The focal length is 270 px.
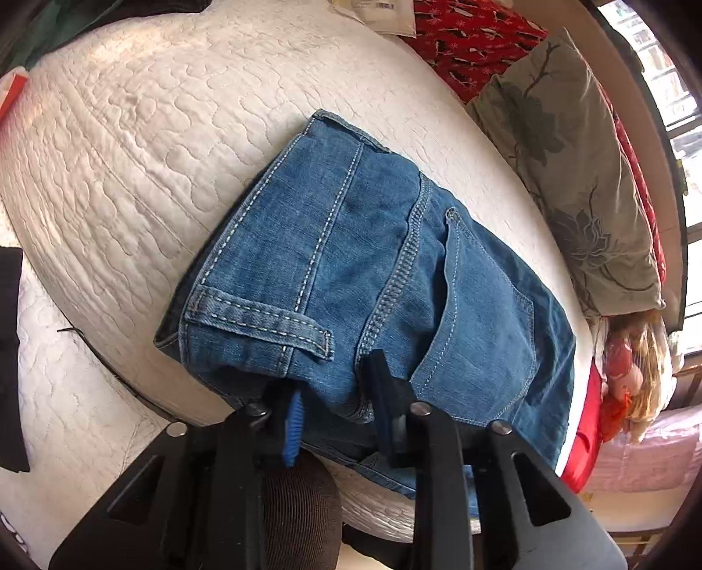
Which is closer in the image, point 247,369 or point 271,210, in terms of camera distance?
point 247,369

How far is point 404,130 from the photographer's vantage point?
24.2cm

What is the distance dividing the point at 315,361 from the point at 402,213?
0.100 metres

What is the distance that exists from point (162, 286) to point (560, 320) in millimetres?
371

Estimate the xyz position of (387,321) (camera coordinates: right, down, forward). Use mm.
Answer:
(24, 17, 132)

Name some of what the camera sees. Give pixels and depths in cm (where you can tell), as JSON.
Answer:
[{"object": "white quilted bed", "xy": [131, 145], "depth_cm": 12.6}, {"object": "blue jeans", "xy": [386, 272], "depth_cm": 13.7}, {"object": "doll", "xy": [635, 364]}, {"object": "grey floral pillow", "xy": [583, 175]}]

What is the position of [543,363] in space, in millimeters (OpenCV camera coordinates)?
(219, 82, 220)

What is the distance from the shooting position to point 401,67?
294mm

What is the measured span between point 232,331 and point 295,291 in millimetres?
32

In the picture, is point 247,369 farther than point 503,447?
Yes

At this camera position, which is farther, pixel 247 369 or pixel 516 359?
pixel 516 359

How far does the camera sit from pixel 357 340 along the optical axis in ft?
0.395

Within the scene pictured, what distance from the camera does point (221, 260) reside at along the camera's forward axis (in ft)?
0.349

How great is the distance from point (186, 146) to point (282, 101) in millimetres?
85

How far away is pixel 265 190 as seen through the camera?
0.416 feet

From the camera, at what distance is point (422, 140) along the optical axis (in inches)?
9.93

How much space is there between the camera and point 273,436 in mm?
67

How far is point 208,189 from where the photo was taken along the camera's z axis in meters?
0.147
